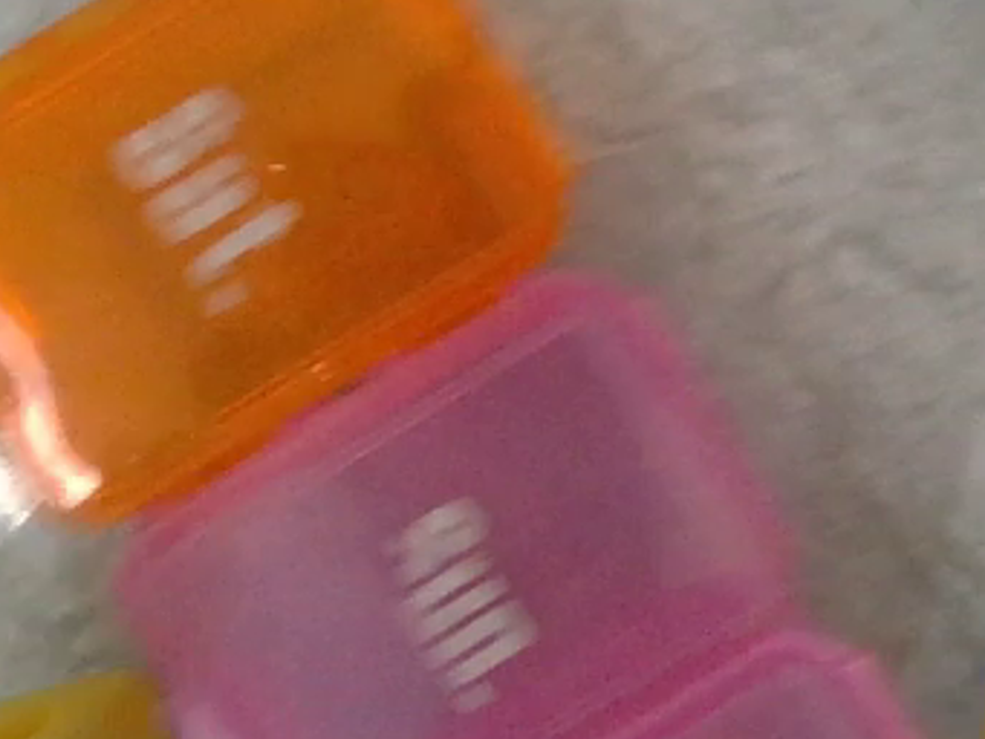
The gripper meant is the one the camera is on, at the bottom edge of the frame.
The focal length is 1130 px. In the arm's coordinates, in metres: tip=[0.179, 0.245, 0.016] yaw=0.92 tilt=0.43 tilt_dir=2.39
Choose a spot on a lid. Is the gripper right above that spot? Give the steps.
Lid: at (264, 168)
Spot straight below the gripper: (580, 719)
Offset right in the image ≈ -0.022 m
Offset up in the image ≈ 0.045 m
Image right, in the arm's axes = (cos(yaw), sin(yaw)) = (cos(0.92), sin(0.92)) = (0.606, 0.796)
Image up, in the arm's axes = (-sin(yaw), cos(yaw)) = (-0.796, 0.606)
Move = offset right × image right + offset up × image up = -0.022 × (0.606, 0.796) + 0.045 × (-0.796, 0.606) = (-0.049, 0.010) m
New position = tip + move = (0.179, 0.245) + (-0.049, 0.010) = (0.130, 0.255) m
Distance to move = √((-0.049)² + 0.010²) = 0.050 m
Lined up (within 0.02 m)? 0.050 ≥ 0.02, so no
